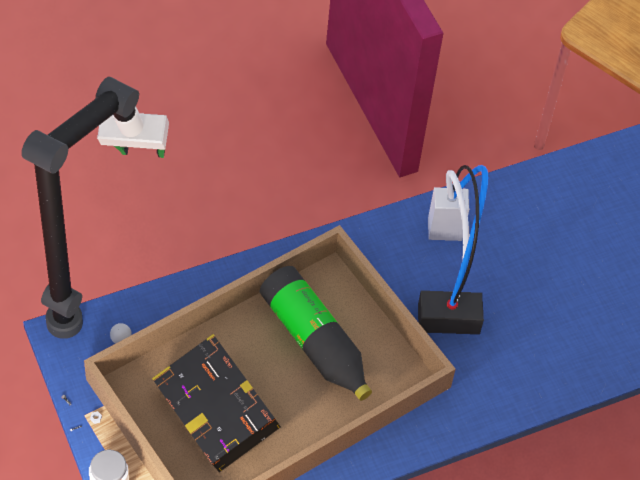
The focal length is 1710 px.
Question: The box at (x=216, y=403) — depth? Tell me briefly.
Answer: Roughly 326 centimeters from the viewpoint.

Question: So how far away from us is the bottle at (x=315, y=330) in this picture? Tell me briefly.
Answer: 335 centimeters.

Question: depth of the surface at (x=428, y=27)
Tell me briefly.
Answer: Somewhere near 410 centimeters.

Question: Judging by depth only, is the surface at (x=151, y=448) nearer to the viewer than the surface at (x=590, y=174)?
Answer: Yes

